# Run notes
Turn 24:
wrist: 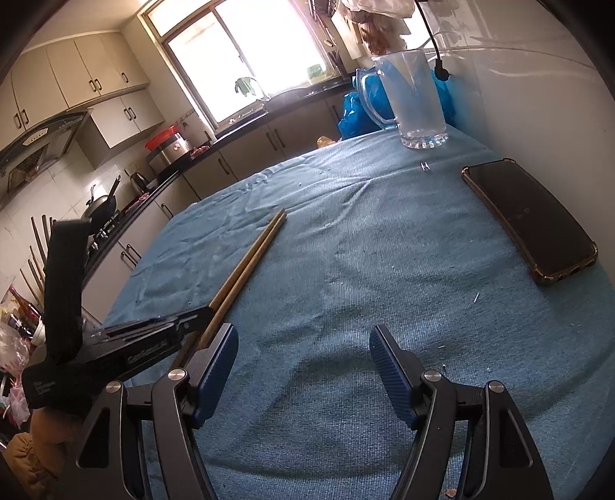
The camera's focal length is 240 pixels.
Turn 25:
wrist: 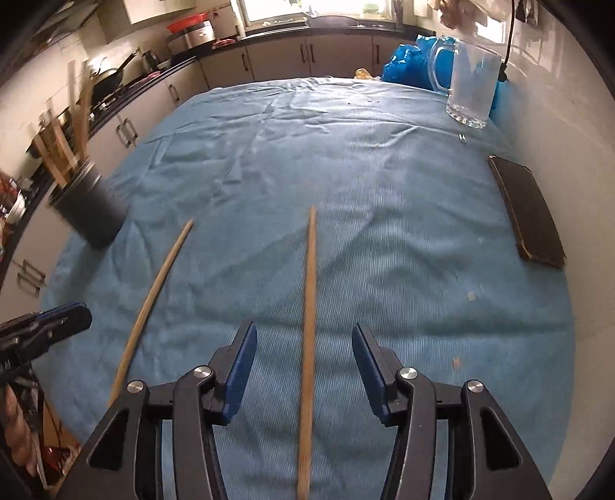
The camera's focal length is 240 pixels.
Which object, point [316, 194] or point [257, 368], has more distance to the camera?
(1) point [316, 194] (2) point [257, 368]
1
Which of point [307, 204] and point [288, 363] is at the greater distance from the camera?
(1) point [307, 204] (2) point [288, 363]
1
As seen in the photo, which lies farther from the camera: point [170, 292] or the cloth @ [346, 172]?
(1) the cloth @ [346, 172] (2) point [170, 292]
1
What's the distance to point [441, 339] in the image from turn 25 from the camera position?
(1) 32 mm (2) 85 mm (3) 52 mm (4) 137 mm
4
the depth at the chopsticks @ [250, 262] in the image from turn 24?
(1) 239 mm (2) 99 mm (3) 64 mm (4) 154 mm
1
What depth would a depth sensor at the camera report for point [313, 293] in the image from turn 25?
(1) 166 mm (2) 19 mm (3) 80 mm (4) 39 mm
1
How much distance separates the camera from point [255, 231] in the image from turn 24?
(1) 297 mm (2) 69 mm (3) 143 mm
1
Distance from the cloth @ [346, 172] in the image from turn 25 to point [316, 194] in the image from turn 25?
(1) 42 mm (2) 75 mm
1
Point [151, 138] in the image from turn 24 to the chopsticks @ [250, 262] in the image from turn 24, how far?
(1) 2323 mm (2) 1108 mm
1
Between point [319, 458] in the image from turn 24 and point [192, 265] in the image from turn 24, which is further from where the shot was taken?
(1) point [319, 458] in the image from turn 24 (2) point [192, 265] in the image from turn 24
2
